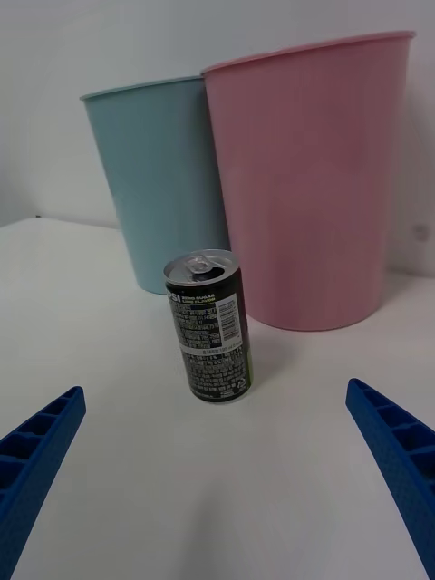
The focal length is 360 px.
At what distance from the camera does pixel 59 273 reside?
54.1 centimetres

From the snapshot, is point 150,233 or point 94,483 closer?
point 94,483

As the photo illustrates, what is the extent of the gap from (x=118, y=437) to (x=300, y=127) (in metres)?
0.250

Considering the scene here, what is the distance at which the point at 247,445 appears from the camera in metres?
0.230

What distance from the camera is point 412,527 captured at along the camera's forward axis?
0.296 feet

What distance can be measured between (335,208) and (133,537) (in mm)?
251

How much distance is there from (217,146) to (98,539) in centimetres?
28.9

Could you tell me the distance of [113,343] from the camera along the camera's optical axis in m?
0.355

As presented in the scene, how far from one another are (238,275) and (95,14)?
50.1cm

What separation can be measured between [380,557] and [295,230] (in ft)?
0.689

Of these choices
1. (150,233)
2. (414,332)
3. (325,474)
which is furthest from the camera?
(150,233)

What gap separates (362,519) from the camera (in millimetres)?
180

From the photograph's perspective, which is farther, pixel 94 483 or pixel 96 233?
pixel 96 233

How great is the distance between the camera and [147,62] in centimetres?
48.0

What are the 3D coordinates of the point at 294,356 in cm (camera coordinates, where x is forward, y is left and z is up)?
(30.0, -6.7, -5.4)

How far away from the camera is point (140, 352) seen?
336 mm

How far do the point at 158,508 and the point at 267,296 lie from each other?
0.192 m

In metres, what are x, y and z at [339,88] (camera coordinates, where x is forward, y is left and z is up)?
(0.228, -0.081, 0.132)

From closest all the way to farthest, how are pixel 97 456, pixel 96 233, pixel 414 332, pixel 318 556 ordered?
pixel 318 556, pixel 97 456, pixel 414 332, pixel 96 233

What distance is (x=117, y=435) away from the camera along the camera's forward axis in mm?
252

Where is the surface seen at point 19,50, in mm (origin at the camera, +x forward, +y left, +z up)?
(641, 354, 442)

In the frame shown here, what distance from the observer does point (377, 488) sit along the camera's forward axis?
194 mm

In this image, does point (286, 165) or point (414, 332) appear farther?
point (414, 332)
